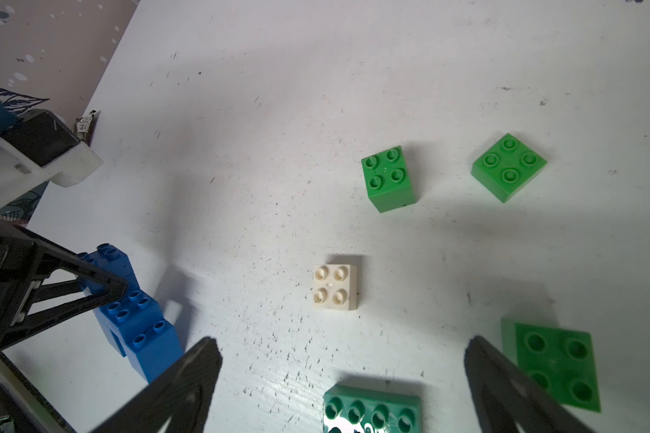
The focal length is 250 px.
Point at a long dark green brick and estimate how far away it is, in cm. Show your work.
Pixel: (372, 409)
Edges: (323, 408), (421, 408)
Apparent size = 421 - 323 = 98 px
Real size ≈ 6.5 cm
Distance from the camera = focal length · real size / apparent size = 250 · 6.5 / 98 = 16.6 cm
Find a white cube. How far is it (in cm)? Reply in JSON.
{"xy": [334, 286], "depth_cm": 19.5}
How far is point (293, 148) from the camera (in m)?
0.277
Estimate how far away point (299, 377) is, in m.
0.205
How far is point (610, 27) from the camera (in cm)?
19.4
